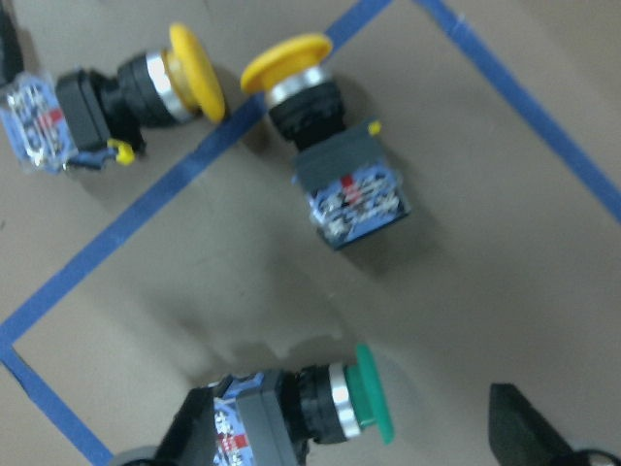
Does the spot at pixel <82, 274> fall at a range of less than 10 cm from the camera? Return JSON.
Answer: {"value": false}
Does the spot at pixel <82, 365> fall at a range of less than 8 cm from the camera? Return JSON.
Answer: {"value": false}
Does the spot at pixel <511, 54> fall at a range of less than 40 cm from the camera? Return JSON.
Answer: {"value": true}
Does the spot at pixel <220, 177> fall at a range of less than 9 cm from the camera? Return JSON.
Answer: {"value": false}
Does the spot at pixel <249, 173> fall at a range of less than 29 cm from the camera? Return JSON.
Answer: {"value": true}
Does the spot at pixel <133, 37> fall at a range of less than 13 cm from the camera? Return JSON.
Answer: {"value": false}
